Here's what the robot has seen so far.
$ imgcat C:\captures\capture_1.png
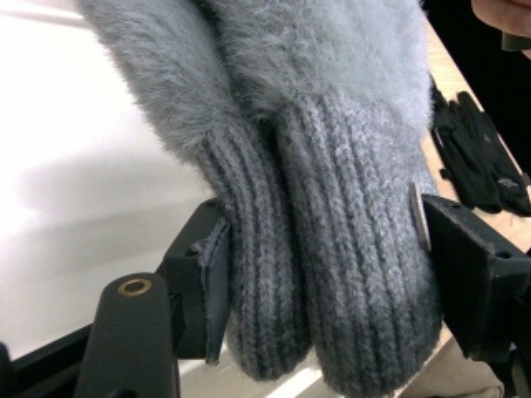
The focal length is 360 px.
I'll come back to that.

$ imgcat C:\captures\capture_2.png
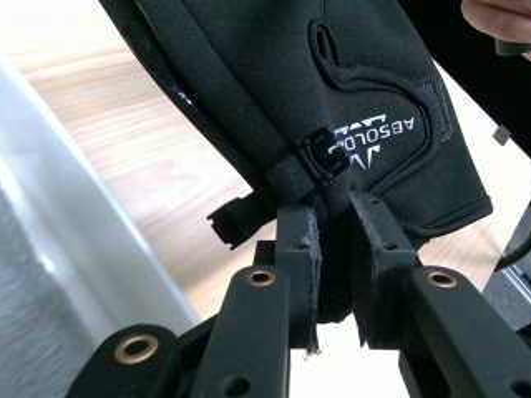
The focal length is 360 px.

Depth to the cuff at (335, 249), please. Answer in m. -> 0.094 m
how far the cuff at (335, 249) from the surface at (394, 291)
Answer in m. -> 0.023 m
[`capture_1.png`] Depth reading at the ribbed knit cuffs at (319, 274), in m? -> 0.078 m
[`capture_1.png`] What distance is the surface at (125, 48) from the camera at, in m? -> 0.088 m
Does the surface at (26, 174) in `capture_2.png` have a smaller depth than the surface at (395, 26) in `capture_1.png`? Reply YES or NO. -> NO
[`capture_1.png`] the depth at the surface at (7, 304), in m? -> 0.165 m
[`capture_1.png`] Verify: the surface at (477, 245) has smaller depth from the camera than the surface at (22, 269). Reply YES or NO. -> YES
